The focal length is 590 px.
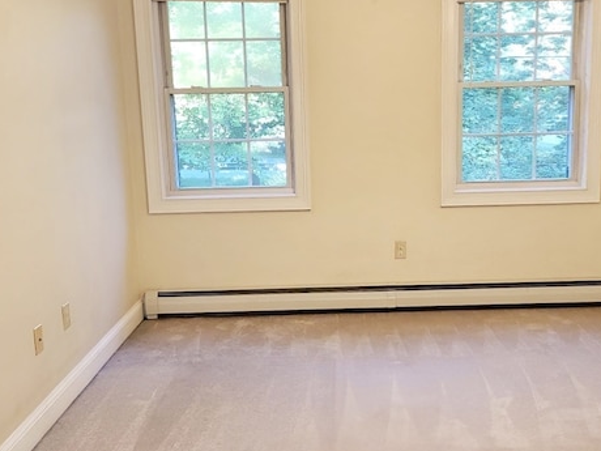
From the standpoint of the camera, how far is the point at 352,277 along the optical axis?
374cm

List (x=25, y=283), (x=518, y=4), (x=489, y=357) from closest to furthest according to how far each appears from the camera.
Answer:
(x=25, y=283) → (x=489, y=357) → (x=518, y=4)

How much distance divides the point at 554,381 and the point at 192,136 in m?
2.49

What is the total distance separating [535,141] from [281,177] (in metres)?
1.63

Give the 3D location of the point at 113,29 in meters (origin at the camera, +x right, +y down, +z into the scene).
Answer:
(-1.06, -1.11, 3.44)

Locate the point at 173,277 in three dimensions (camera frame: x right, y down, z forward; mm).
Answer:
(-795, 328, 3798)

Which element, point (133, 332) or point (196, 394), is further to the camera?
point (133, 332)

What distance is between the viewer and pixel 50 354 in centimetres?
259

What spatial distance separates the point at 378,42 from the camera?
3.48 meters

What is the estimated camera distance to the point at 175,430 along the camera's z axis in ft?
7.94

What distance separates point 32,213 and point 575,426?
230cm

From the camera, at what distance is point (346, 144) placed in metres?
3.60

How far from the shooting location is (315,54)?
352cm

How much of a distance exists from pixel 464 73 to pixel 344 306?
5.34 feet

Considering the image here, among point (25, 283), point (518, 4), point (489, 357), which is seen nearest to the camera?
point (25, 283)

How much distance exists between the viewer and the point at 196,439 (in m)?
2.33

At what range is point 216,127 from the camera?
12.2ft

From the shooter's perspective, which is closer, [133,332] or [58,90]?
[58,90]

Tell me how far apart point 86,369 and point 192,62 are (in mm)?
1873

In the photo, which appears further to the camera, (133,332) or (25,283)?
(133,332)

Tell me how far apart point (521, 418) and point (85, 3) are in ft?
9.27

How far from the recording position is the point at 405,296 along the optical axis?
370cm

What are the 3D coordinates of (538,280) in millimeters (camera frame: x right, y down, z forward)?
(1522, 351, 3671)
